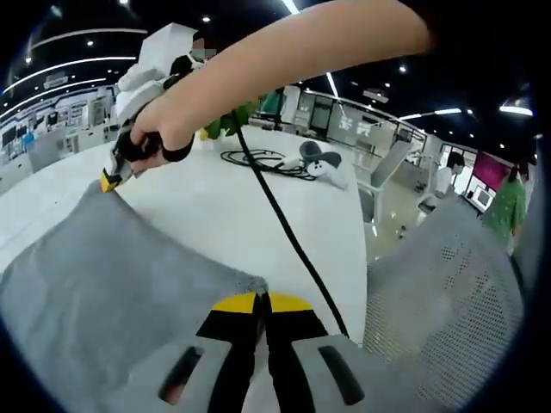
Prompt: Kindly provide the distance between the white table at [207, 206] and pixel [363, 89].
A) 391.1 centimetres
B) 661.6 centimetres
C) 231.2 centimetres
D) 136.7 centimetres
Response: B) 661.6 centimetres

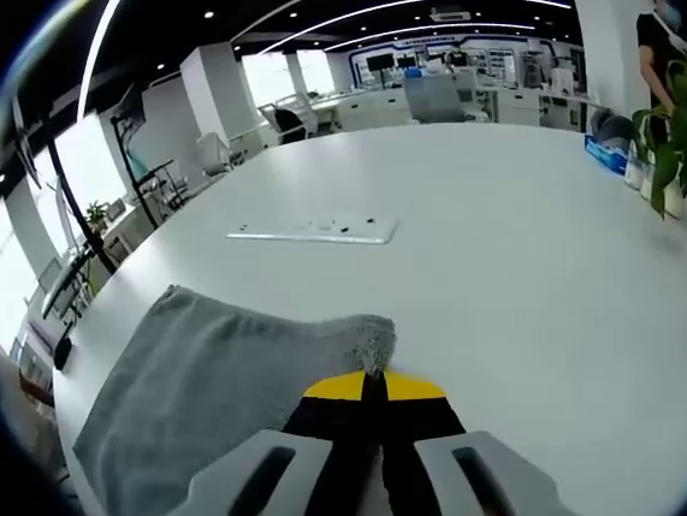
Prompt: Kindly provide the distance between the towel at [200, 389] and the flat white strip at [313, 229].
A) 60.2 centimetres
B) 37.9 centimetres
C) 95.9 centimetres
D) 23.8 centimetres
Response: D) 23.8 centimetres

